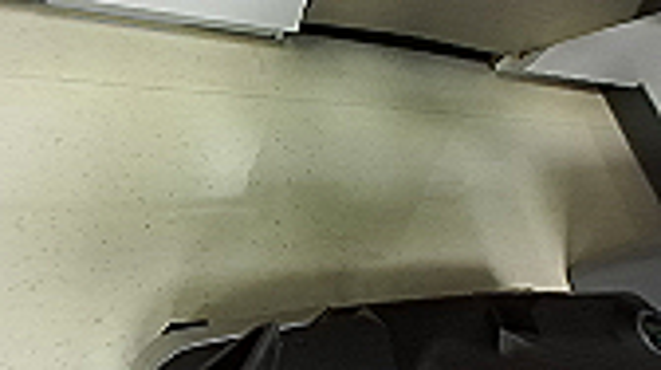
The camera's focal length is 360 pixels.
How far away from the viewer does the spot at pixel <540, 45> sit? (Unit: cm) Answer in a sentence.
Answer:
Measured from the camera, the spot at pixel <540, 45> is 93.3 cm away.
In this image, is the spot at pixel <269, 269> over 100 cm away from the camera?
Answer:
no
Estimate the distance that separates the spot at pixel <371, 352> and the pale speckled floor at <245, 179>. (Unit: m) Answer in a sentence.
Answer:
As the crow flies, the spot at pixel <371, 352> to the pale speckled floor at <245, 179> is 0.439 m.
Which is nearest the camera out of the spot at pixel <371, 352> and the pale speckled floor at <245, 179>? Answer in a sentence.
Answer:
From the camera's viewpoint, the closer of the spot at pixel <371, 352> and the pale speckled floor at <245, 179> is the spot at pixel <371, 352>.
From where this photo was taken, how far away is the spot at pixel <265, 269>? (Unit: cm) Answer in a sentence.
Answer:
The spot at pixel <265, 269> is at a depth of 64.4 cm.
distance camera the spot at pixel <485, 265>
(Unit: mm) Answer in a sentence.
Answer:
From the viewpoint of this photo, the spot at pixel <485, 265> is 807 mm away.
